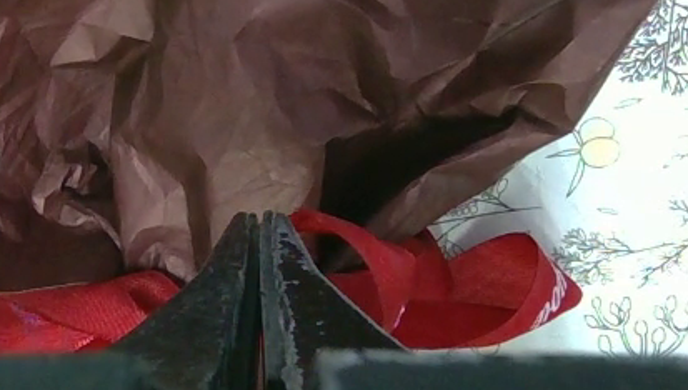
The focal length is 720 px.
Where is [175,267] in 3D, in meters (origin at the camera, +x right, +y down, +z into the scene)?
(-0.044, 0.019, 0.186)

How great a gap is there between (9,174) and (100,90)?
0.032 meters

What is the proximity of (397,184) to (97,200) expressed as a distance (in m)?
0.079

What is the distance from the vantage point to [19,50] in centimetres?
17.0

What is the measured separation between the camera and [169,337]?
82 millimetres

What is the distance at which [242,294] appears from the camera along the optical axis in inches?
3.88

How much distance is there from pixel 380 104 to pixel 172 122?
0.169 feet

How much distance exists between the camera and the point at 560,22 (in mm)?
175

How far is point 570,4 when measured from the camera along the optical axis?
174 millimetres

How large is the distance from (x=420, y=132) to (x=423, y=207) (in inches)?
0.80

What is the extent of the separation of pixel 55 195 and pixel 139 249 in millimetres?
26

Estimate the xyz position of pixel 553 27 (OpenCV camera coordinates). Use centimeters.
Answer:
(4.9, -4.0, 17.5)

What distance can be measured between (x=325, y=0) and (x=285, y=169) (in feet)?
0.137

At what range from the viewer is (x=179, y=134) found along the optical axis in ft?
0.577

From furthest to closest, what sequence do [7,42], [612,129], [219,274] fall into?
[612,129] > [7,42] > [219,274]

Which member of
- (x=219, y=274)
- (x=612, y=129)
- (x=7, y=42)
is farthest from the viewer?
(x=612, y=129)

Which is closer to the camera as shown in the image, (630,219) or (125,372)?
(125,372)

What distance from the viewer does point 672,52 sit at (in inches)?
8.43

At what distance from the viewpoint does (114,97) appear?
6.92 inches

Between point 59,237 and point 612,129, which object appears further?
point 612,129

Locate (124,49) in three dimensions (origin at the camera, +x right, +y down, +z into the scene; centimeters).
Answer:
(-5.5, -3.6, 17.2)

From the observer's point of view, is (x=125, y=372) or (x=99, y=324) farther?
(x=99, y=324)

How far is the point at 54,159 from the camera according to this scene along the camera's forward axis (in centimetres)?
17.9
